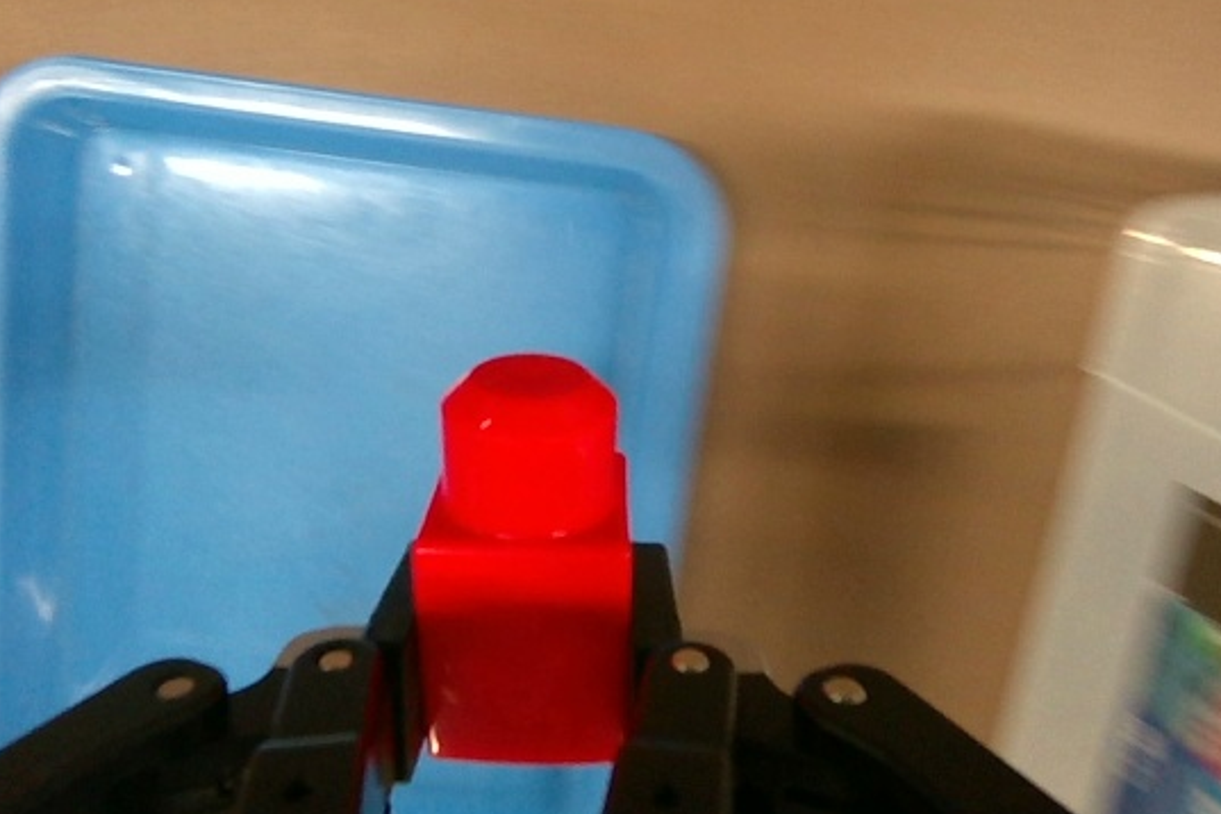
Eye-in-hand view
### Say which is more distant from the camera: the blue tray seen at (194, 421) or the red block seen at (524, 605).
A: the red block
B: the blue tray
B

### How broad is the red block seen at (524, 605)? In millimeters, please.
31 millimetres

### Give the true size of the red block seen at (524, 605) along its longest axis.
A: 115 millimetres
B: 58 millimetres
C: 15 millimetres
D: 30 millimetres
B

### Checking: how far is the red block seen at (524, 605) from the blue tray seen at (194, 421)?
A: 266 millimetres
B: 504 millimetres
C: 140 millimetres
A

